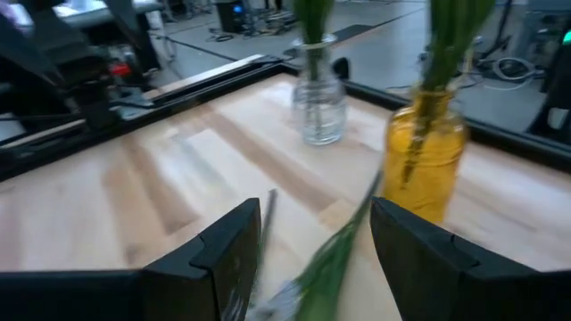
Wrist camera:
> Is the surface at (182,176) further away from the camera than the green stem at (334,254)? (yes/no)
Yes.
> Judging by depth only, is the surface at (178,282) nearer to the viewer than the surface at (351,25)? (yes/no)
Yes.
> How much is the distance from the surface at (412,35) to the green stem at (334,254)? No need to be exact.
158 inches.
> I want to know how far the surface at (412,35) is from the camera. No need to be exact.
141 inches.
> The surface at (280,123) — depth? No need to be exact.
19 inches.
> What distance separates the surface at (239,71) from the camera? No need to be exact.
26 inches.
